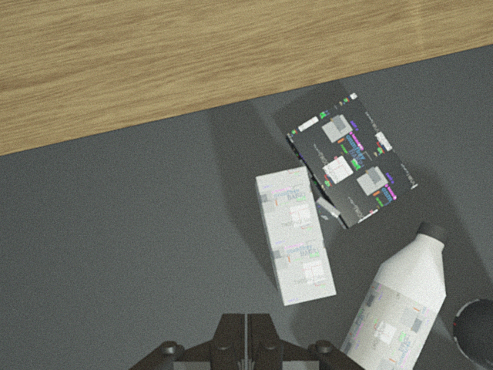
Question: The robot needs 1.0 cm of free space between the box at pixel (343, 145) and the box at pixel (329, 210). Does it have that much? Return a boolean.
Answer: false

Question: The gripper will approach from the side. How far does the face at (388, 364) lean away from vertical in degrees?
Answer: 90 deg

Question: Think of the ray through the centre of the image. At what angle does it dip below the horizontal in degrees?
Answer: 83 deg

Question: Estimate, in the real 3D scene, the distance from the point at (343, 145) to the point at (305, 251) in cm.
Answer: 13.0 cm

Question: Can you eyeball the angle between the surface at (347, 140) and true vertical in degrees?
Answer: 90 deg

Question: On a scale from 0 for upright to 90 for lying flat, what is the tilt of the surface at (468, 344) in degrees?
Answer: 0 deg

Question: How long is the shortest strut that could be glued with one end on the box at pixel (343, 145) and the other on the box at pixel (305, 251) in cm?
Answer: 1.3 cm

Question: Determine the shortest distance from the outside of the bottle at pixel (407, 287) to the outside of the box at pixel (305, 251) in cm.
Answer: 3.9 cm

